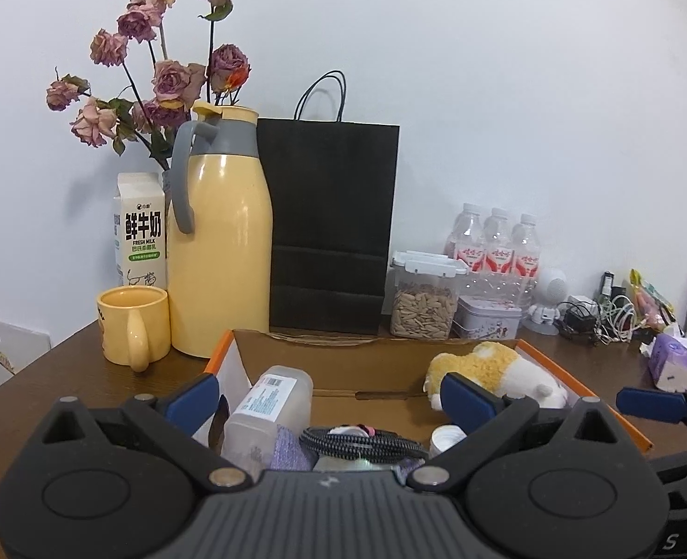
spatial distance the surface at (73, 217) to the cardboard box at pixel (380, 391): 73cm
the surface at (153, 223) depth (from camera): 46cm
